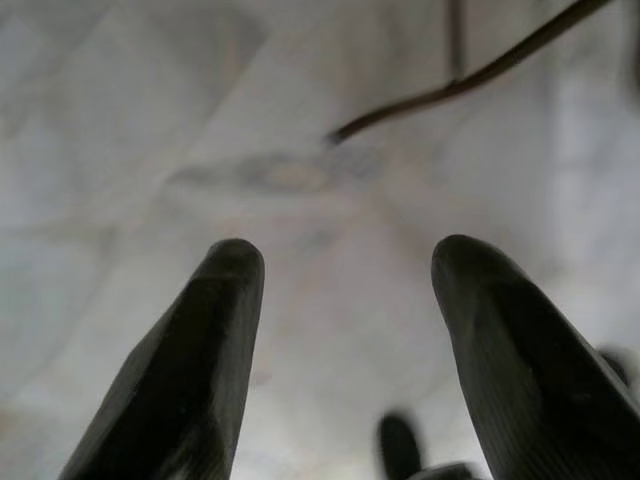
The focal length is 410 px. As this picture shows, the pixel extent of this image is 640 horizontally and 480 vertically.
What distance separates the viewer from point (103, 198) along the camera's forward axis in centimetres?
80.0

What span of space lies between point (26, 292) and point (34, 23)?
57.3cm

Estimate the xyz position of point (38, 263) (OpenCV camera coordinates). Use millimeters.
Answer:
(-557, 46, 790)

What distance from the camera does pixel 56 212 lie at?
2.638 ft

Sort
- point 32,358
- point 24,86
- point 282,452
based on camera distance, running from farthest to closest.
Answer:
point 24,86 → point 32,358 → point 282,452

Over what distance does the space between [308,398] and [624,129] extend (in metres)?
0.764

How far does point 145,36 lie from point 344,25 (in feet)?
1.358

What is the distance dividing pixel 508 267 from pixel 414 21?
2.824ft

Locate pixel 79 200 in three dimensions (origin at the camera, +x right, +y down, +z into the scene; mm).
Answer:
(-485, -79, 803)

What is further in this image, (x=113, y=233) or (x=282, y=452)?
(x=113, y=233)

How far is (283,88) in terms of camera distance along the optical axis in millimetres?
802

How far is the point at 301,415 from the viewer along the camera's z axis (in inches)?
25.31

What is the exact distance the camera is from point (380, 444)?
23.85 inches

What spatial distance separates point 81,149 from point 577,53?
1002 mm

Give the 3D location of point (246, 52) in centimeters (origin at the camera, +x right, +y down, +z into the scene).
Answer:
(-15.6, -38.0, 82.0)

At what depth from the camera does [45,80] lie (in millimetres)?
845

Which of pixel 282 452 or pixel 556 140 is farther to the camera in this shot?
pixel 556 140

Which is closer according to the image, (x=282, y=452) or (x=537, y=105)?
(x=282, y=452)

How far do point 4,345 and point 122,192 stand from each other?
36.0 centimetres

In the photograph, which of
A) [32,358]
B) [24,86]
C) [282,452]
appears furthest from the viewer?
[24,86]

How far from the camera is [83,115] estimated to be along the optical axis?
32.55 inches

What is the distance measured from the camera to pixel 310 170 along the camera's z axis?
0.757 m

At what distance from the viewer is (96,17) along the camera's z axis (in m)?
0.856
